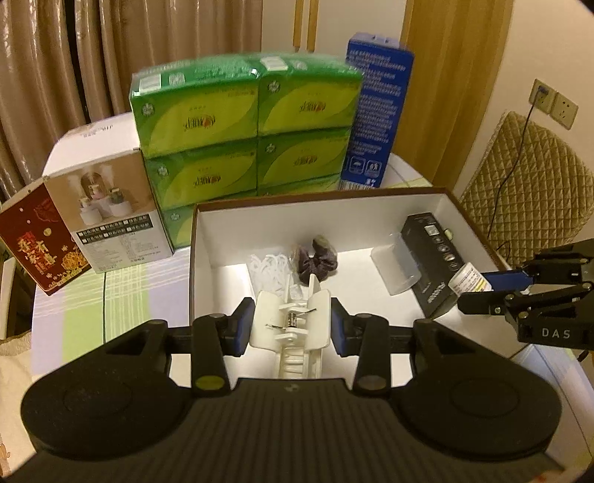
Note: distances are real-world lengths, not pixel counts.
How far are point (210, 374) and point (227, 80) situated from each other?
10.23 inches

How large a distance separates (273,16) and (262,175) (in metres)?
0.904

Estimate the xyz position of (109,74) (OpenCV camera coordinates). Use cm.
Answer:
(-71.7, -63.9, 76.7)

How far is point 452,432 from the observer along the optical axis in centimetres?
4.0

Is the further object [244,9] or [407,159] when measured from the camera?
[244,9]

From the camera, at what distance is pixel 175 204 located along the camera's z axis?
0.328 metres

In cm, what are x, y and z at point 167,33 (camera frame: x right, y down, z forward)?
(-49.5, -81.1, 79.6)

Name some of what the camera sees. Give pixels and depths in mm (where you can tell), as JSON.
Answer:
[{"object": "white humidifier box", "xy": [111, 219], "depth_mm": 293}, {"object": "red box", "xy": [41, 242]}, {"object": "checked cloth", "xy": [111, 297], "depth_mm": 323}, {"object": "open white box", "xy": [207, 237], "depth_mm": 328}]

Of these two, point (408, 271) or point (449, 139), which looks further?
point (449, 139)

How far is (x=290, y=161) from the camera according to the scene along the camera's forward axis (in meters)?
0.353

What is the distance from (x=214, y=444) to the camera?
4.1 cm

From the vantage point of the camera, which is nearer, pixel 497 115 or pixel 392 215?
pixel 392 215

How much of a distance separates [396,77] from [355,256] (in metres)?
0.264

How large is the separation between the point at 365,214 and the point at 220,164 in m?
0.194

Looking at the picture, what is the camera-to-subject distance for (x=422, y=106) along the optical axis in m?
0.578

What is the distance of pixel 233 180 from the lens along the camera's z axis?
33.8cm

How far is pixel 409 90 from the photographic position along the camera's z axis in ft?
1.721

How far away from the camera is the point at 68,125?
2.726 feet
